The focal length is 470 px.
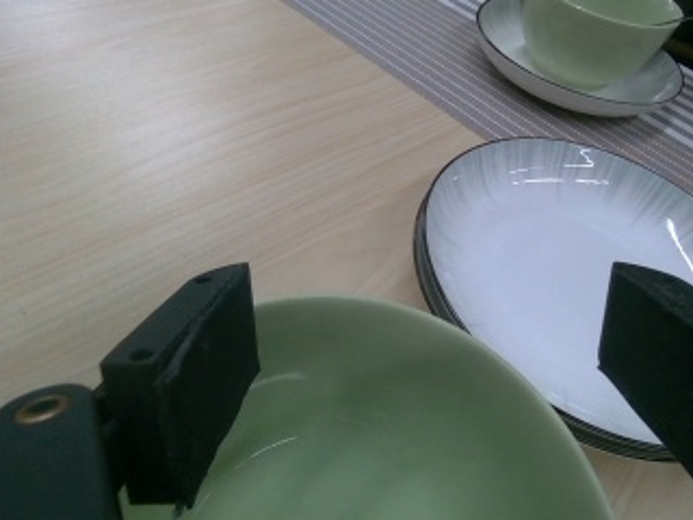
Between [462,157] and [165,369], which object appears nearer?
[165,369]

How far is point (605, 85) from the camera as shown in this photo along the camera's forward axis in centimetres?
36.8

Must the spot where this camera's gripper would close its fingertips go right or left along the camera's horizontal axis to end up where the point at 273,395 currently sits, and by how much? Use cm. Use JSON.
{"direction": "left", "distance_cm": 3.9}

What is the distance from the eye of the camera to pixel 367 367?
0.136 meters

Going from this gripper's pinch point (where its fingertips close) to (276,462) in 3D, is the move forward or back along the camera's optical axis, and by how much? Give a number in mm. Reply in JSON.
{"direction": "forward", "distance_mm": 40}

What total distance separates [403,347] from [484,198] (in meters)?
0.150

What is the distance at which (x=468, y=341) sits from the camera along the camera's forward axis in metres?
0.122

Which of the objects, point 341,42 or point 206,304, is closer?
point 206,304

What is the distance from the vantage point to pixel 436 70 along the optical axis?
1.250ft

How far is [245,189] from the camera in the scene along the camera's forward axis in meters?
0.269

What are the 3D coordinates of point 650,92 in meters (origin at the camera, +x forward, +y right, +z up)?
(0.369, 0.254, 0.140)

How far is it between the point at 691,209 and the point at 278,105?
0.862ft

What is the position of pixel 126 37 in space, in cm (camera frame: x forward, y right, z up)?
(35.3, -15.9, 16.2)

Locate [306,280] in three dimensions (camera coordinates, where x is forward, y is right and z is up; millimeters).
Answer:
(234, -19, -10)

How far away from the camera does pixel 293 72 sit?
351 millimetres

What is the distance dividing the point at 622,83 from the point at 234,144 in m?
0.324

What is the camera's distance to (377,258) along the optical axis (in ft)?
0.811

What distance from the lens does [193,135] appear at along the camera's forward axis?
0.293 metres

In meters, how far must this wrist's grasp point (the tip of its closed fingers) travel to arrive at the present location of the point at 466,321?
0.104

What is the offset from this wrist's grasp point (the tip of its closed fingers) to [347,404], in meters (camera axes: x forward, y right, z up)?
(0.032, -0.018, -0.037)

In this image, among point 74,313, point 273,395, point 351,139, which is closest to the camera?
point 273,395

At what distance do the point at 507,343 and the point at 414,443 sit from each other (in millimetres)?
81

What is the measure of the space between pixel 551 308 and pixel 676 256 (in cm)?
9.1

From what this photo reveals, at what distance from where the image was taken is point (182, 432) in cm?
6.7

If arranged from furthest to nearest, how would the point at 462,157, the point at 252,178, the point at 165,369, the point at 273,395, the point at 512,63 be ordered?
the point at 512,63
the point at 252,178
the point at 462,157
the point at 273,395
the point at 165,369

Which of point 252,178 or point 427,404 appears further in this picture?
point 252,178
